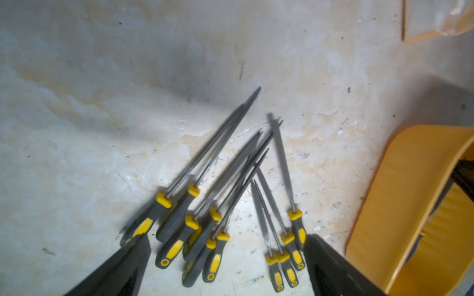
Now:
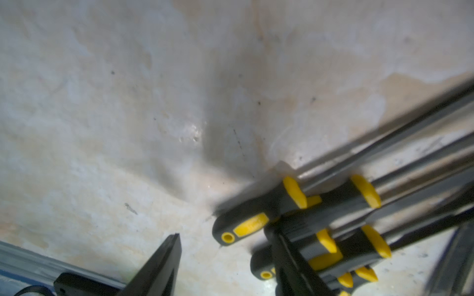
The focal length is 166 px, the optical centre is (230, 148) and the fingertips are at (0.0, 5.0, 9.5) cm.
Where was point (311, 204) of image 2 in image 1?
[174, 204]
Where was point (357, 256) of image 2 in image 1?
[207, 226]
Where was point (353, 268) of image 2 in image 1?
[214, 235]
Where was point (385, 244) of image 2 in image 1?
[217, 213]
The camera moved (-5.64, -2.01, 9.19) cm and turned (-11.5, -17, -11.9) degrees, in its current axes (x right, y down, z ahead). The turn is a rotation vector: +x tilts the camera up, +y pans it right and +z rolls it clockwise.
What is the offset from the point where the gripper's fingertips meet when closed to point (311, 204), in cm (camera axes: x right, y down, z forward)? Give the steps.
In image 1: (174, 204)
Lens distortion: small
Without the rotation = (174, 204) rotated by (11.5, 17, 11.9) degrees = (220, 160)
Disparity in x = 220 - 311 = -91 px
Pixels from centre = 220 - 230 = -10 px
Depth = (focal length * move right - pixels from centre * move ahead) / disparity = (166 * (-5.64) - (-10) * 9.19) / (-91) = (-936.24 - (-91.9)) / (-91) = -844.34 / (-91) = 9.3 cm
Right of the camera: about 4.6 cm
Down from the camera: about 2.9 cm
From the fingertips = (right, down, depth) - fingertips = (4.6, 2.9, 9.3) - (0.0, 5.0, 9.5) = (4.6, -2.1, -0.2) cm
Is that point where the fingertips would close? no
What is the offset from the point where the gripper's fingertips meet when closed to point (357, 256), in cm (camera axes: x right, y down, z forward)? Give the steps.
In image 1: (207, 226)
Lens distortion: small
Without the rotation = (207, 226) rotated by (11.5, 17, 11.9) degrees = (245, 187)
Disparity in x = 245 - 357 = -112 px
Pixels from centre = 245 - 230 = 15 px
Depth = (focal length * move right - pixels from centre * move ahead) / disparity = (166 * (-5.64) - 15 * 9.19) / (-112) = (-936.24 - 137.85) / (-112) = -1074.09 / (-112) = 9.6 cm
Right of the camera: about 7.4 cm
Down from the camera: about 5.9 cm
From the fingertips = (right, down, depth) - fingertips = (7.4, 5.9, 9.6) - (0.0, 5.0, 9.5) = (7.4, 0.9, 0.1) cm
Is that point where the fingertips would close? no
